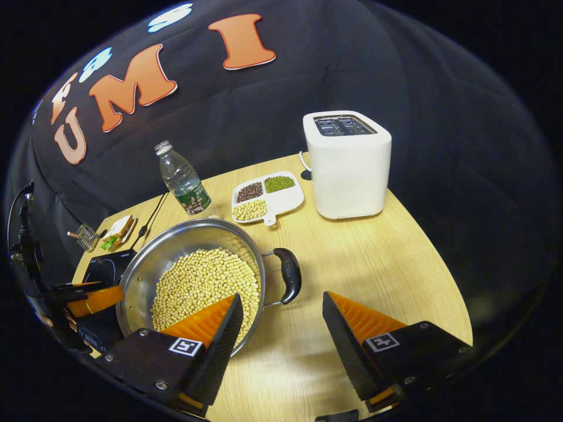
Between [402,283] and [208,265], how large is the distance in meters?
0.287

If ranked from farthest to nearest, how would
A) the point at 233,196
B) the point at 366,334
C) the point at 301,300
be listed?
the point at 233,196 > the point at 301,300 > the point at 366,334

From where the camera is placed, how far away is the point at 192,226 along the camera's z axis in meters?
0.288

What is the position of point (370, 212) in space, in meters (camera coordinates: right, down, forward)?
(0.146, 0.002, 0.283)

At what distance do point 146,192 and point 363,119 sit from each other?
0.792 m

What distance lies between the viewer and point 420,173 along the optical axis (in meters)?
0.564

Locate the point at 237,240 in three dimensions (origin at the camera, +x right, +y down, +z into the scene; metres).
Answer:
(-0.062, 0.046, 0.255)

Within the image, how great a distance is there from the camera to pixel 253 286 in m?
0.226

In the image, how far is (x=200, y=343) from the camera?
6.2cm

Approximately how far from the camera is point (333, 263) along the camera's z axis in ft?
0.807

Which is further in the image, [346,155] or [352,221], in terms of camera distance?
[352,221]

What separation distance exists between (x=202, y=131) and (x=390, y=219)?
60.1cm

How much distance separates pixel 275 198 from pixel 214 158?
1.206 ft

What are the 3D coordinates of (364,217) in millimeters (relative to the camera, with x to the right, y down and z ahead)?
(142, 13, 300)

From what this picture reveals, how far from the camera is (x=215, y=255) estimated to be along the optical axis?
0.941ft

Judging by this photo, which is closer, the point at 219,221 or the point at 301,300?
the point at 301,300

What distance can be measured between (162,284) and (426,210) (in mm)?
887

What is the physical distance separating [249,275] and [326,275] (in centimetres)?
10.6

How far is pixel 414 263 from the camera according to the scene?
0.675 feet

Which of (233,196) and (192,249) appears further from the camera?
(233,196)

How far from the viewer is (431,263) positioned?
0.195 m

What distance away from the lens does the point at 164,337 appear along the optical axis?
0.058 m

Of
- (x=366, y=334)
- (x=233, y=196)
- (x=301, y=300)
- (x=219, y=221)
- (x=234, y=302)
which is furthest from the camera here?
(x=233, y=196)
